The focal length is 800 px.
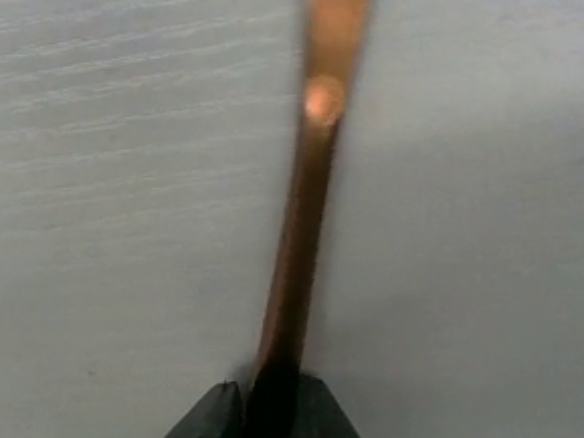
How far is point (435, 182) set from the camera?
130mm

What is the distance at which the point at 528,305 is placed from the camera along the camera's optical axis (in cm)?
13.6

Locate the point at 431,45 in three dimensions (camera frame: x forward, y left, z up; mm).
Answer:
(122, -21, 26)

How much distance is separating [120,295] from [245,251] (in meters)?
0.025

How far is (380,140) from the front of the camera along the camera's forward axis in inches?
5.05

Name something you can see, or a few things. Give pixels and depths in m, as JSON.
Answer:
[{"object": "knife handle", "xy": [336, 13], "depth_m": 0.122}]

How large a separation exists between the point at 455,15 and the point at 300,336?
0.059m

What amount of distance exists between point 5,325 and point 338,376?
63 millimetres

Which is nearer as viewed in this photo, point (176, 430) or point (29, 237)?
point (176, 430)

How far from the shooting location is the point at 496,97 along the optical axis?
12.4 centimetres

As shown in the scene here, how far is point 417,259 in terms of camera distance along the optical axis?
0.135 meters

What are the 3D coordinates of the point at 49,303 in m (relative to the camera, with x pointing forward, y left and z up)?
(0.145, 0.044, -0.016)

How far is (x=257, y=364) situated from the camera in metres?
0.145

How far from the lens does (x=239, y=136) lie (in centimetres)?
13.0

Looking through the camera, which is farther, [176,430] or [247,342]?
[247,342]

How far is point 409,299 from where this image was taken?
138 mm
